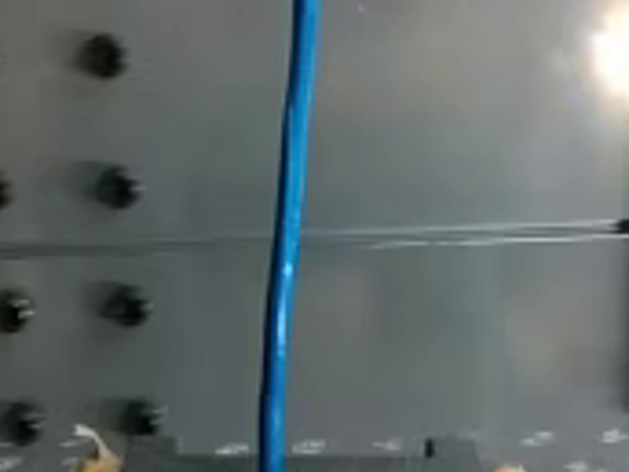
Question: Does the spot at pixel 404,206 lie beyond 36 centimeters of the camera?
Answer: No

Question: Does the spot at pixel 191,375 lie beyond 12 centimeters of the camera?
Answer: Yes

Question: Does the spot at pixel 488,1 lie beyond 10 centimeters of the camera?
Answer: Yes

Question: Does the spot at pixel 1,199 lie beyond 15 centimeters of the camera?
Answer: Yes

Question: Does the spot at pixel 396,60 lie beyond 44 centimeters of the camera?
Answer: No

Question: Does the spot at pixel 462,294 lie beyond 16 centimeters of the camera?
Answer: Yes

